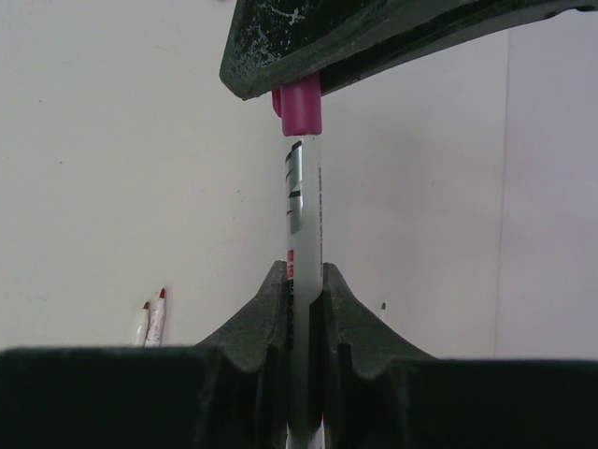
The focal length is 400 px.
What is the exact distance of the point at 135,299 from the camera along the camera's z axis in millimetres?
280

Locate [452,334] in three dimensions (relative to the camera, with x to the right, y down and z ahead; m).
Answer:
(0.200, 0.143, 0.516)

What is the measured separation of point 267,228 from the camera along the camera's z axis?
13.59 inches

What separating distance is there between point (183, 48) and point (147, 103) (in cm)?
5.2

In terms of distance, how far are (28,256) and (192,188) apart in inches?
4.43

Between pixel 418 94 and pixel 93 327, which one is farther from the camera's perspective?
pixel 418 94

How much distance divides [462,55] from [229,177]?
385 mm

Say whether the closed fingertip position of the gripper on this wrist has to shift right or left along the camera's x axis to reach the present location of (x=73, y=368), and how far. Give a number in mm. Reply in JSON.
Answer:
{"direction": "left", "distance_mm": 22}

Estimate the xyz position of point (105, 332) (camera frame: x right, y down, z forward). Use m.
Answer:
(-0.128, 0.071, 0.269)

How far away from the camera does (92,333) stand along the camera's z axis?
0.867ft

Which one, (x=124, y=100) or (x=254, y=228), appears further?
(x=254, y=228)

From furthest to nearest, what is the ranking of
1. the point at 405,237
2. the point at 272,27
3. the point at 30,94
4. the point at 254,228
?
the point at 405,237 → the point at 254,228 → the point at 30,94 → the point at 272,27

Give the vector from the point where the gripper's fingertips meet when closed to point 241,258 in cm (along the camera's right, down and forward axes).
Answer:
(-5.0, 1.1, 18.1)

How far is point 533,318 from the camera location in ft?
1.813

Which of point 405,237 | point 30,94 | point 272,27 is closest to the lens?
point 272,27

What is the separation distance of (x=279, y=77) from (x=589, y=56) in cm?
59.3

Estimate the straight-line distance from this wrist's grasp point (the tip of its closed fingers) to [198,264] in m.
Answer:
0.178

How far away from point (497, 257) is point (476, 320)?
101mm

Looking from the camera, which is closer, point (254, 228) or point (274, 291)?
point (274, 291)

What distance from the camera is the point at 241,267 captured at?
13.01 inches

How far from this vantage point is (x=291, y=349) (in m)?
0.107

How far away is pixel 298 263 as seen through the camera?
4.38 inches

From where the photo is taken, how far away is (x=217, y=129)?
0.317m

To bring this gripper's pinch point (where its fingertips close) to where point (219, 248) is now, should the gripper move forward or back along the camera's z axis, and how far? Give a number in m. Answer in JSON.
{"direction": "forward", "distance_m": 0.169}

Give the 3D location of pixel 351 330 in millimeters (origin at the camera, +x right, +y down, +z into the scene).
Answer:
(11, 23, 86)

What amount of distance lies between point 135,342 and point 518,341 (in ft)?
1.713

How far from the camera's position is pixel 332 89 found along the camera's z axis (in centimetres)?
11.1
